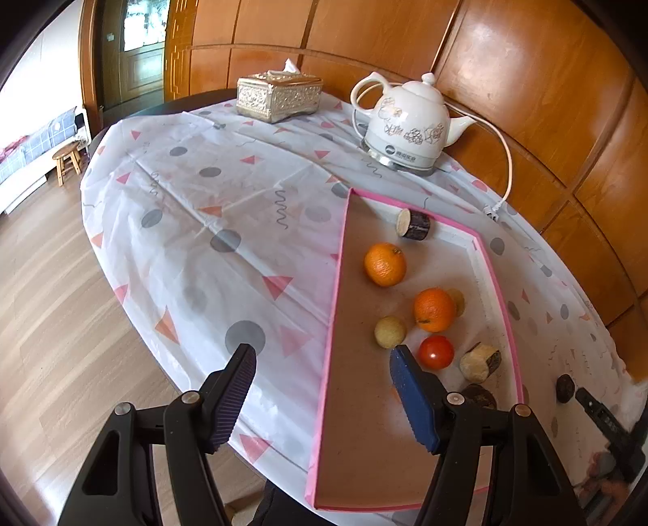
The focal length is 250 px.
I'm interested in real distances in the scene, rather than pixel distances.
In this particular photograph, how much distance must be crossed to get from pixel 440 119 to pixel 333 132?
0.703 ft

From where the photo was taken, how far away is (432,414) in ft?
0.212

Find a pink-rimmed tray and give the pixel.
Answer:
[339, 283]

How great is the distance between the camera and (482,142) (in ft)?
1.262

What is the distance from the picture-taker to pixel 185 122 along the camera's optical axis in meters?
0.383

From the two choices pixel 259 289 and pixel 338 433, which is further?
pixel 259 289

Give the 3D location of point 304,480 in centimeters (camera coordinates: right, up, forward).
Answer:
(-1.3, -14.5, 13.9)

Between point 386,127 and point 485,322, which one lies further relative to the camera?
point 386,127

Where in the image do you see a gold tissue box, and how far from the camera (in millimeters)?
(280,97), 390 millimeters

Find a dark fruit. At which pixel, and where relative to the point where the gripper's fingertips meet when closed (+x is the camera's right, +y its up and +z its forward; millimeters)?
(478, 395), offset (126, -56, 25)

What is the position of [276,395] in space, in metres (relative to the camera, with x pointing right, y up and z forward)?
(-0.032, -0.080, 0.160)

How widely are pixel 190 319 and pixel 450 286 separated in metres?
0.262

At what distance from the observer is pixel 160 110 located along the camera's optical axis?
0.418m

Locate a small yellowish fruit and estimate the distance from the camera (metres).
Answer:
(390, 332), 0.179 metres

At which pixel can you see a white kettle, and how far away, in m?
(409, 126), 0.333 m

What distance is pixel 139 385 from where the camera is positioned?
53.0cm

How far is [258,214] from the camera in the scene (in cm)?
25.6

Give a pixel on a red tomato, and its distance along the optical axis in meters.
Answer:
(435,352), 0.176 meters

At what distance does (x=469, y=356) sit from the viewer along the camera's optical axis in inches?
7.15

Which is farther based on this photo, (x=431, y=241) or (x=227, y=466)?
(x=227, y=466)

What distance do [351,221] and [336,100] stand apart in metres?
0.476

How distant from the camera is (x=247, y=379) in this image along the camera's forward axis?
0.098 meters

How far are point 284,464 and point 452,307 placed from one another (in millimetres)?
183
